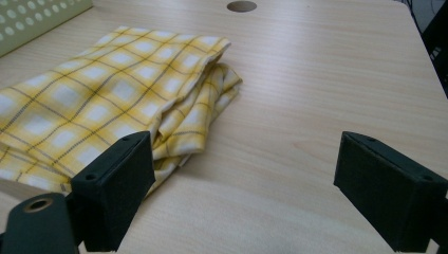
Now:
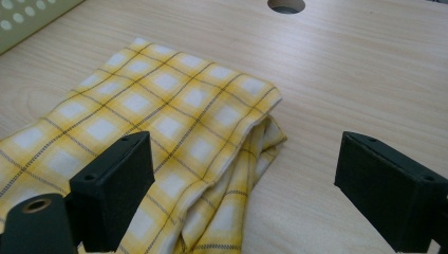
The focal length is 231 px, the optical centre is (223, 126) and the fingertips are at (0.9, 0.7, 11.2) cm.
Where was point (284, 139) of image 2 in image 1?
[240, 80]
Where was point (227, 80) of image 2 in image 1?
[191, 39]
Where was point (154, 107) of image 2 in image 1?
[135, 60]
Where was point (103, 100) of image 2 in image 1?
[94, 57]
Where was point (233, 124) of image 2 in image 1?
[195, 64]
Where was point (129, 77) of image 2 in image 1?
[115, 45]
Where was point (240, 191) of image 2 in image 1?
[203, 102]
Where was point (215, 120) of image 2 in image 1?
[182, 65]
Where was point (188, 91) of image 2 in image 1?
[161, 50]
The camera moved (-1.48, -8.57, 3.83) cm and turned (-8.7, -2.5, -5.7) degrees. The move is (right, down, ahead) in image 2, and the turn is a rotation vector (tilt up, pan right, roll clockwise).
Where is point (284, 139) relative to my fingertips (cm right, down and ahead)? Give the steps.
Same point in image 1: (240, 80)
Lens distortion: small
Corrected for the turn = (240, 80) rotated by (8.7, 2.5, 5.7) degrees = (258, 44)
Shift in y = 44 - 139 = -95 px
Pixels from centre = 44 - 126 = -82 px
Depth = (focal length × move down - pixels from centre × move ahead) / shift = (231 × (-8.57) - (-82) × 3.83) / (-95) = (-1979.67 - (-314.06)) / (-95) = -1665.61 / (-95) = 17.5 cm
Right of the camera = (x - centre x) × depth / focal length = (284 - 223) × 17.5 / 231 = 4.6 cm
Down from the camera = (y - centre y) × depth / focal length = (139 - 126) × 17.5 / 231 = 1.0 cm
Offset = (right, down, depth) - fingertips = (4.6, 1.0, 17.5) - (0.9, 0.7, 11.2) = (3.7, 0.3, 6.3) cm
Between the fingers? no
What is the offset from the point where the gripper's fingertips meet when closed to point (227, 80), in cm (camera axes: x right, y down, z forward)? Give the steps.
Same point in image 1: (191, 39)
Lens distortion: small
Corrected for the turn = (191, 39) rotated by (8.7, 2.5, 5.7) degrees = (210, -6)
Shift in y = -6 - 80 = -86 px
Pixels from centre = -6 - 126 = -132 px
Depth = (focal length × move down - pixels from centre × move ahead) / shift = (231 × (-8.57) - (-132) × 3.83) / (-86) = (-1979.67 - (-505.56)) / (-86) = -1474.11 / (-86) = 17.1 cm
Right of the camera = (x - centre x) × depth / focal length = (227 - 223) × 17.1 / 231 = 0.3 cm
Down from the camera = (y - centre y) × depth / focal length = (80 - 126) × 17.1 / 231 = -3.4 cm
Offset = (right, down, depth) - fingertips = (0.3, -3.4, 17.1) - (0.9, 0.7, 11.2) = (-0.6, -4.1, 5.9) cm
Between the fingers? no
